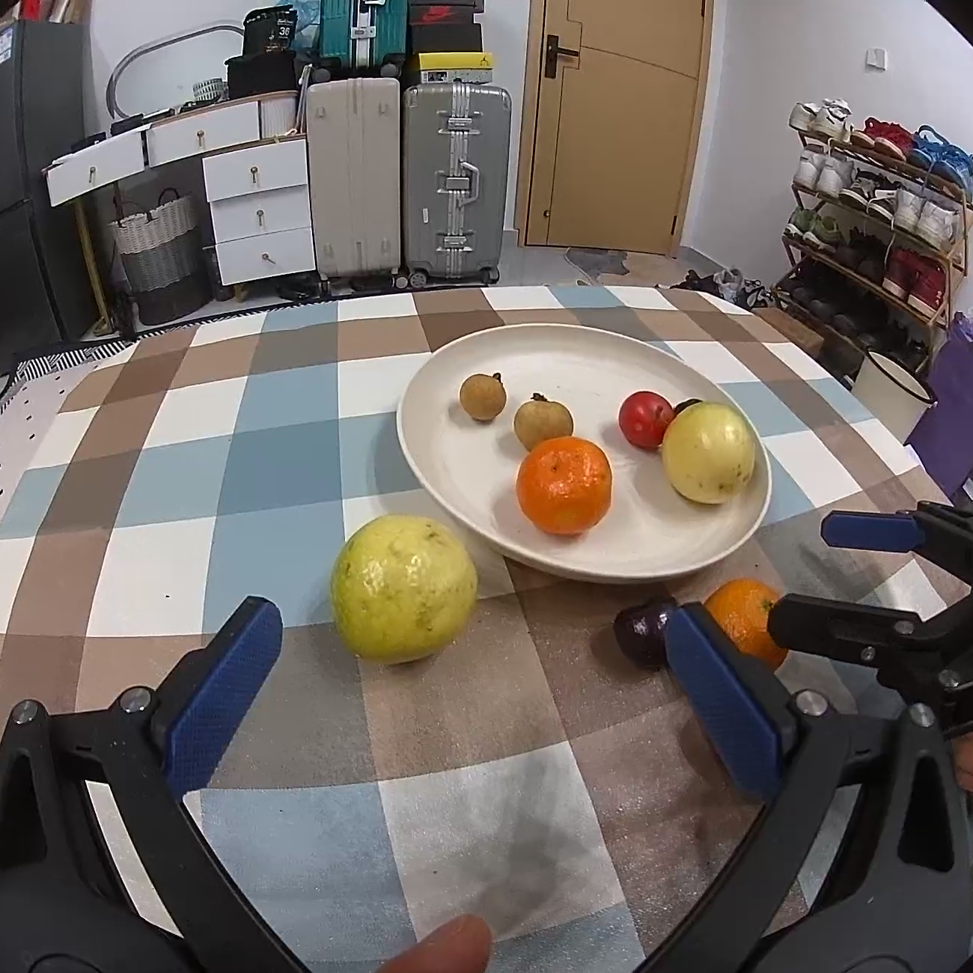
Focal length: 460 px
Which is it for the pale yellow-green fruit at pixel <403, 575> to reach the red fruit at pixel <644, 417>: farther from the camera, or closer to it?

farther

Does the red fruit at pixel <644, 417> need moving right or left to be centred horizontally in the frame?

left

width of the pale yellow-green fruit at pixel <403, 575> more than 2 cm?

yes

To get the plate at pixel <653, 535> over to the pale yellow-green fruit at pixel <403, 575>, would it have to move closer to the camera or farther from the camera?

closer

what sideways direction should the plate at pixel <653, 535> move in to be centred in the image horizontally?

left

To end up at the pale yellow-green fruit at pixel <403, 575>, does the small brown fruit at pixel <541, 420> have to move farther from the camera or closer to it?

closer

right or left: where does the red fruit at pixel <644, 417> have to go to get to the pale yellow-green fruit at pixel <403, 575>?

left

